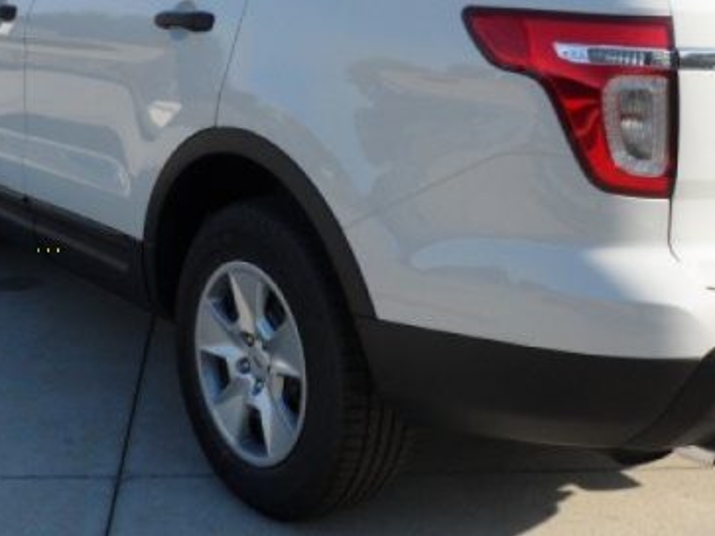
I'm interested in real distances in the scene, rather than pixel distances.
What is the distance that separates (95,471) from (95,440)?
0.76 feet

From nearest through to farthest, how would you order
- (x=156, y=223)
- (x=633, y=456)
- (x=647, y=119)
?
1. (x=647, y=119)
2. (x=633, y=456)
3. (x=156, y=223)

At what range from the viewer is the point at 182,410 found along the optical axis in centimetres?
393

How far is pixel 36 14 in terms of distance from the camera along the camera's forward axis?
13.2ft

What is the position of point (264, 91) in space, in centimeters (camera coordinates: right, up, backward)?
(-23, 44, -291)

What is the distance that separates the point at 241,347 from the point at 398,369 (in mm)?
665

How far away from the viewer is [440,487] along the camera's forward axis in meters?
3.40

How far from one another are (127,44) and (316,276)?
1.12 m

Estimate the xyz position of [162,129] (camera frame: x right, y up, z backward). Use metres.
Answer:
(-0.55, 0.40, -3.33)

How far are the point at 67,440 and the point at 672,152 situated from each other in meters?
2.18

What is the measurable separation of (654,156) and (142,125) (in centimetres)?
169

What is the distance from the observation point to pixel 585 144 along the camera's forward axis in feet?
7.50

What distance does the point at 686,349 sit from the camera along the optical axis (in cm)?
233

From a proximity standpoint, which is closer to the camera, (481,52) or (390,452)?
(481,52)

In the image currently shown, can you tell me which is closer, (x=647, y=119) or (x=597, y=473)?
(x=647, y=119)

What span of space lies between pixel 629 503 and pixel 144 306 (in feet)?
5.16

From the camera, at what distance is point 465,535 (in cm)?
316

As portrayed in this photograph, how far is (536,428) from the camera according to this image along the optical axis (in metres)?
2.56

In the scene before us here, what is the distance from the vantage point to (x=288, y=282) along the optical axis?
290 centimetres

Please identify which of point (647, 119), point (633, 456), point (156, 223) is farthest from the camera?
point (156, 223)

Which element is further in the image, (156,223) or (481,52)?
(156,223)

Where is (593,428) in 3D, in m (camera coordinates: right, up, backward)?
(0.50, -0.34, -2.48)

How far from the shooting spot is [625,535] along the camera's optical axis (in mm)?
3177
